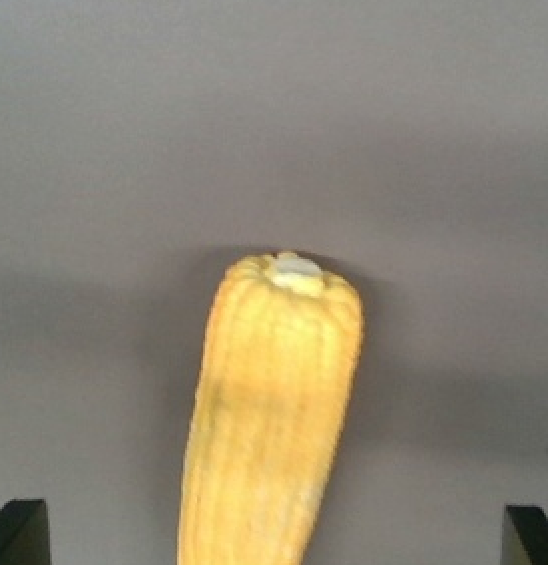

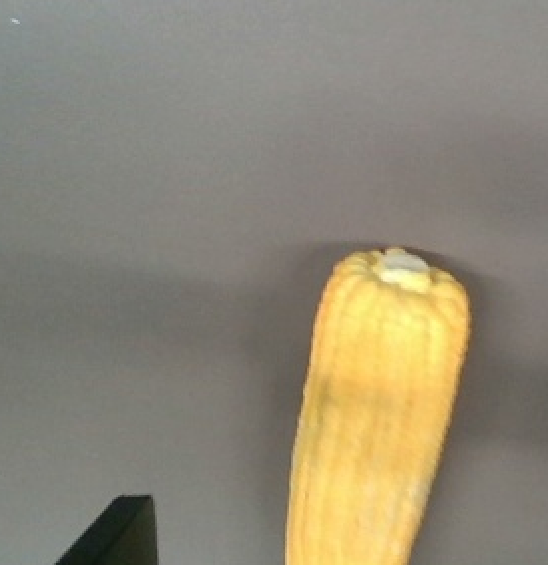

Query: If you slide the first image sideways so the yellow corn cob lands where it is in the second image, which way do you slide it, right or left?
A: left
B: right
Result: B
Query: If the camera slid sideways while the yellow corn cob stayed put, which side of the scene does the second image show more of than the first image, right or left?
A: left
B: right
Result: A
